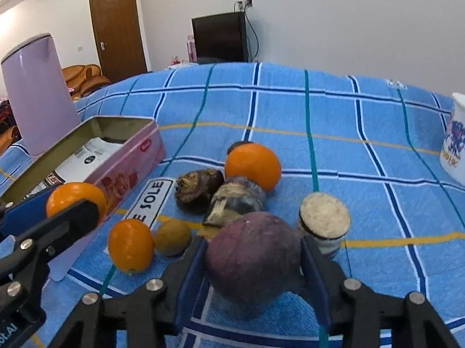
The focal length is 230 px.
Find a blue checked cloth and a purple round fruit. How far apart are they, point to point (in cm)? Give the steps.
Blue checked cloth: at (408, 240), depth ~ 14.9 cm
Purple round fruit: at (254, 257), depth ~ 9.3 cm
Gap in the image plane ~ 12.7 cm
Depth gap = 14.9 - 9.3 = 5.6 cm
Distance = sqrt(gap in the image plane**2 + depth gap**2) = sqrt(12.7**2 + 5.6**2) = 13.9 cm
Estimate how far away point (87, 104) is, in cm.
39.2
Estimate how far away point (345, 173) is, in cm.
21.9
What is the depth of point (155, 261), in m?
0.152
